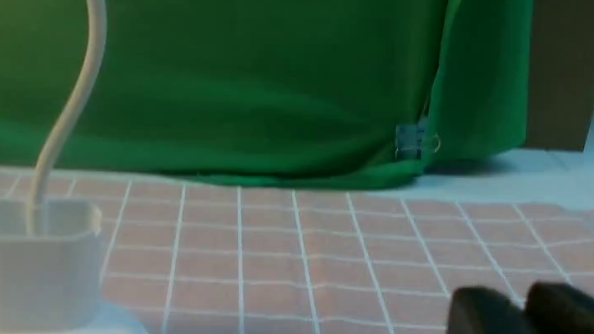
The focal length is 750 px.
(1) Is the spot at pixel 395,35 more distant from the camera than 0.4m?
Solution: yes
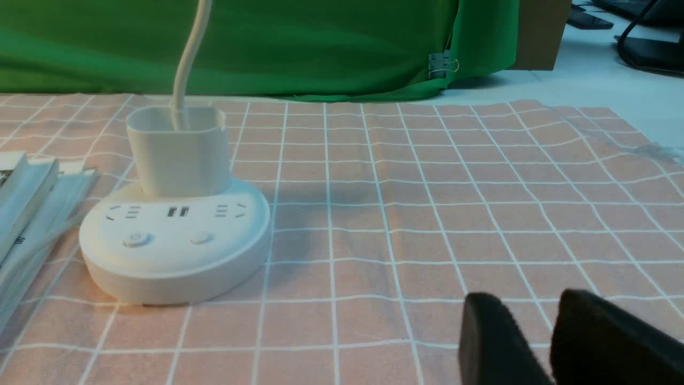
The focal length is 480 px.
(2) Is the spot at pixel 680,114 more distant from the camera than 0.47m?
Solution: yes
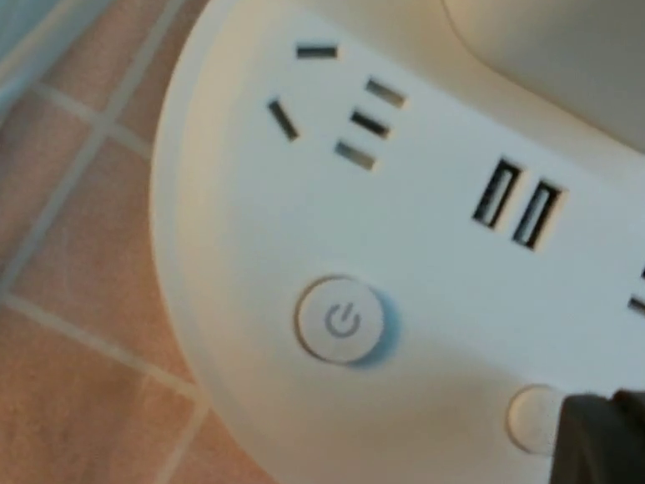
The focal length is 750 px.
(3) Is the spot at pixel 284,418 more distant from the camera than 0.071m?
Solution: yes
